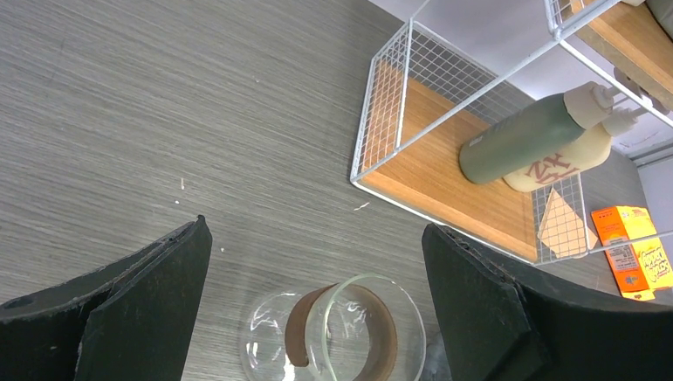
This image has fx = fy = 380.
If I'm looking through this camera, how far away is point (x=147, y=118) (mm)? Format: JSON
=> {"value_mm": 328}
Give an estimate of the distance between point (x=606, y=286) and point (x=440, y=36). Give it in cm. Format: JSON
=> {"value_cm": 47.2}
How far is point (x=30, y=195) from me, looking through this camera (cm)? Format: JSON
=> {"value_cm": 26.6}
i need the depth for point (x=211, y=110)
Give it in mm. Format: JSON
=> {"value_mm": 363}
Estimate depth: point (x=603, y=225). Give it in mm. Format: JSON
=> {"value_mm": 636}
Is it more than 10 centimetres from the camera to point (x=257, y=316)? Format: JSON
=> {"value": true}
